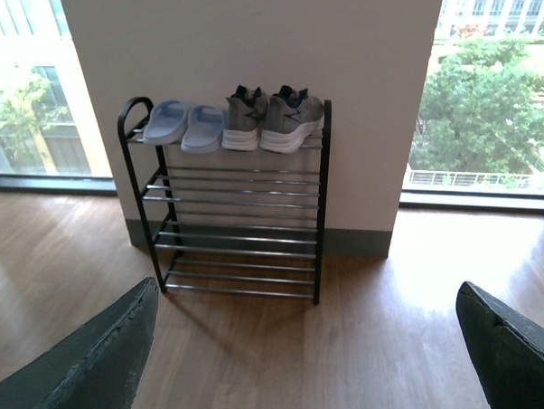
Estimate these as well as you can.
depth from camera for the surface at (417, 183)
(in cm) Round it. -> 148 centimeters
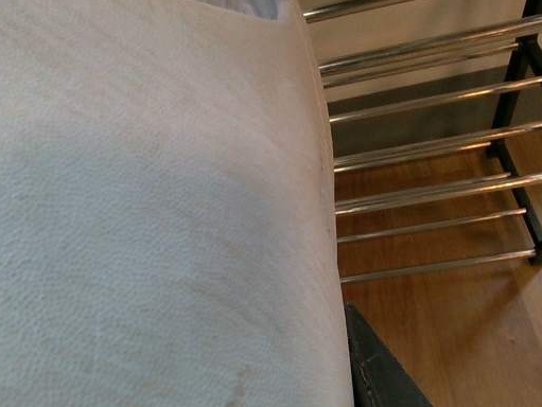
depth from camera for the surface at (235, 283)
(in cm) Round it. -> 6 centimeters
